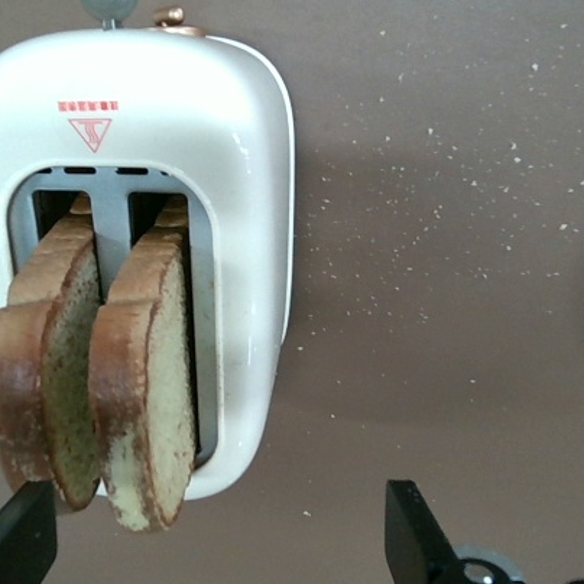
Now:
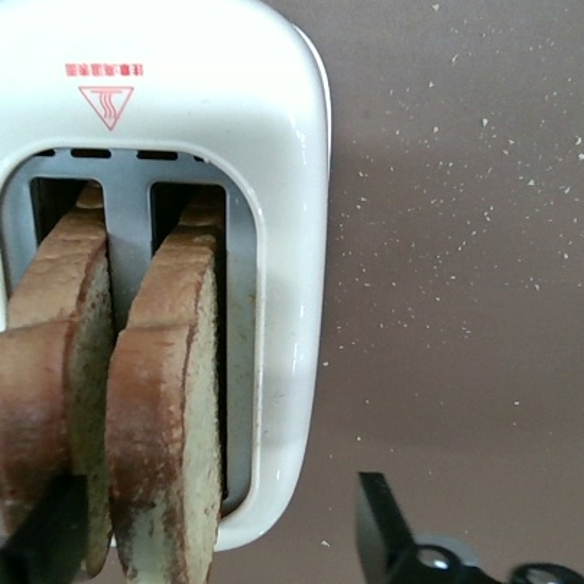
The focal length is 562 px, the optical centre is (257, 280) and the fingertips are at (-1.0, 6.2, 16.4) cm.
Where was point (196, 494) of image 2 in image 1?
[166, 438]
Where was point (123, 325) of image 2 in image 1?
[104, 303]
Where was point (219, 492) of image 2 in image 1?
[191, 446]
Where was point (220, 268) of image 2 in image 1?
[186, 260]
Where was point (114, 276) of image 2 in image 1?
[101, 269]
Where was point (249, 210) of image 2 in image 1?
[205, 212]
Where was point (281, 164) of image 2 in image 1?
[229, 175]
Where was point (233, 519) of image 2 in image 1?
[204, 470]
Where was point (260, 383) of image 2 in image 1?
[221, 353]
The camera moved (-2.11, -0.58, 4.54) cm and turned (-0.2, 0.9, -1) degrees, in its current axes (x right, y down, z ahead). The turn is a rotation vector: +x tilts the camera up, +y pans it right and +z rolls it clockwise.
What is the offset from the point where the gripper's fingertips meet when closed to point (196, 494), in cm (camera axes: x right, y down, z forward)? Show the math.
In image 1: (166, 438)
Lens distortion: small
Corrected for the turn = (166, 438) rotated by (0.2, -0.9, 1) degrees = (154, 435)
Disparity in y = 435 - 494 = -59 px
Pixels from centre = 435 - 280 = 155 px
Depth = (focal length * move down - pixels from centre * move ahead) / disparity = (562 * (-0.58) - 155 * 4.54) / (-59) = (-325.96 - 703.7) / (-59) = -1029.66 / (-59) = 17.5 cm
Right of the camera = (x - centre x) * depth / focal length = (196 - 257) * 17.5 / 562 = -1.9 cm
Down from the camera = (y - centre y) * depth / focal length = (494 - 280) * 17.5 / 562 = 6.7 cm
Offset = (right, down, depth) - fingertips = (-1.9, 6.7, 17.5) - (-1.0, 6.2, 16.4) = (-0.9, 0.5, 1.1) cm
Between the fingers? maybe
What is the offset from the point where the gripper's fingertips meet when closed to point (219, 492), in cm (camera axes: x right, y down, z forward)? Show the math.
In image 1: (191, 446)
Lens distortion: small
Corrected for the turn = (191, 446) rotated by (0.2, -0.9, 1) degrees = (179, 443)
Disparity in y = 443 - 492 = -49 px
Pixels from centre = 443 - 280 = 163 px
Depth = (focal length * move down - pixels from centre * move ahead) / disparity = (562 * (-0.58) - 163 * 4.54) / (-49) = (-325.96 - 740.02) / (-49) = -1065.98 / (-49) = 21.8 cm
Right of the camera = (x - centre x) * depth / focal length = (219 - 257) * 21.8 / 562 = -1.5 cm
Down from the camera = (y - centre y) * depth / focal length = (492 - 280) * 21.8 / 562 = 8.2 cm
Offset = (right, down, depth) - fingertips = (-1.5, 8.2, 21.8) - (-1.0, 6.2, 16.4) = (-0.5, 2.0, 5.4) cm
Between the fingers? no
